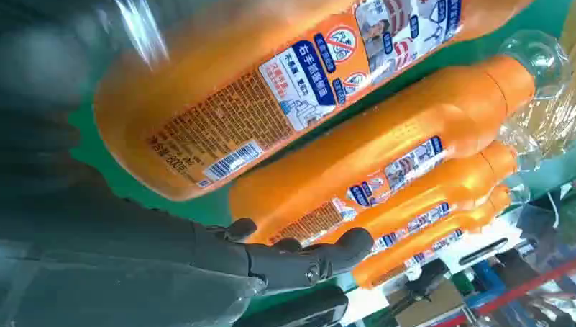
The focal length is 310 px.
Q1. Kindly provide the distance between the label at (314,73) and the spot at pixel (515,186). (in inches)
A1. 17.5in

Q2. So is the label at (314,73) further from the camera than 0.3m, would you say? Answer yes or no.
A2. no

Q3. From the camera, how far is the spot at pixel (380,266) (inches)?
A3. 18.3in.

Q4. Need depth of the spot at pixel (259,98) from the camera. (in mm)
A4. That's 144mm.

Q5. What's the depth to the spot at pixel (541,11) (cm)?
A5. Close to 25.0cm.

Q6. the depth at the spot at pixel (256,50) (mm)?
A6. I'd say 134mm.

